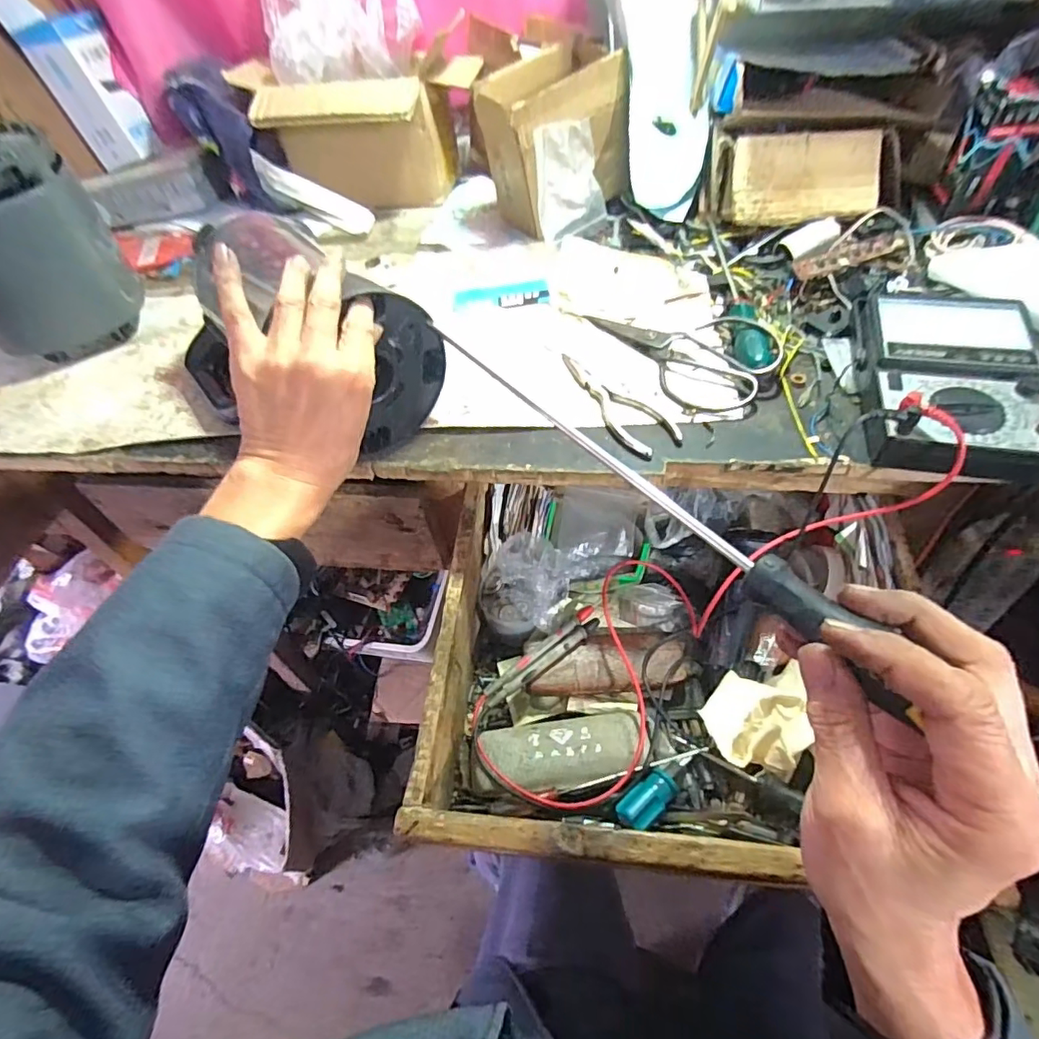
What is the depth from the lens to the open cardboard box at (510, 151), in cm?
64.7
